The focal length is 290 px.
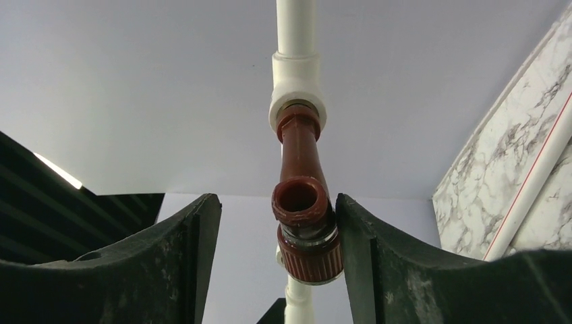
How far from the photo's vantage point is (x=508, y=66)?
0.525 m

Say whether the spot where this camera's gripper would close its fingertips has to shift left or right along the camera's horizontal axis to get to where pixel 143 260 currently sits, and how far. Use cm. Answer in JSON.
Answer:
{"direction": "left", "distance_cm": 3.0}

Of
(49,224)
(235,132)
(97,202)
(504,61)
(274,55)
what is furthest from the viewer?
(97,202)

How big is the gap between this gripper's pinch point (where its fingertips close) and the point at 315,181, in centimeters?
3.6

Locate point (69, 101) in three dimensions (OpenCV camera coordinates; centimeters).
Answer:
(-50.5, -14.3, 66.7)

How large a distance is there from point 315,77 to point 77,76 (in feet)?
2.047

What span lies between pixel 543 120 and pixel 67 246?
2714mm

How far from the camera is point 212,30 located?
0.500 meters

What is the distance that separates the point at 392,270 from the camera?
6.9 cm

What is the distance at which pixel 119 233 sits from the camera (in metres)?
2.547

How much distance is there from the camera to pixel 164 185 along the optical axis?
0.998 metres

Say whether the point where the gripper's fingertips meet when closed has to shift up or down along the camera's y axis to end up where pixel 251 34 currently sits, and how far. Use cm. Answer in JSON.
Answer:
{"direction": "up", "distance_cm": 24.1}

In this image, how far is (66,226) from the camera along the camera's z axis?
6.917 ft

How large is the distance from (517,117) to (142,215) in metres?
2.947

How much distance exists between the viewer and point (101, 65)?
573 mm

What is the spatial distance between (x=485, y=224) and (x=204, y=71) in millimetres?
664

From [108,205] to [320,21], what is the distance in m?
2.542

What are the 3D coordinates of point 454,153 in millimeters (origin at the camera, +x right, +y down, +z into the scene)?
(432, -26, 754)

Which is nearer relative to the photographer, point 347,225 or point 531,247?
point 347,225

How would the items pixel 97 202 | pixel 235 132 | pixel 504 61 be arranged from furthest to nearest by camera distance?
1. pixel 97 202
2. pixel 235 132
3. pixel 504 61

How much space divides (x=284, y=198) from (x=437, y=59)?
20.83 inches

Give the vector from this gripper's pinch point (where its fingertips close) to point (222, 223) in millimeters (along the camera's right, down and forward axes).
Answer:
(-215, 184, 835)

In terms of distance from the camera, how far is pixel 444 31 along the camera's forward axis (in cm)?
48.0

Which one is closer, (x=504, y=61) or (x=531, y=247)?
(x=531, y=247)

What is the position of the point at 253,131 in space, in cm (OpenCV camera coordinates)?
(-8.4, -7.8, 72.4)

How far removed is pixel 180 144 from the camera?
2.581ft

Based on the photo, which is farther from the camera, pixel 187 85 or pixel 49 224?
pixel 49 224
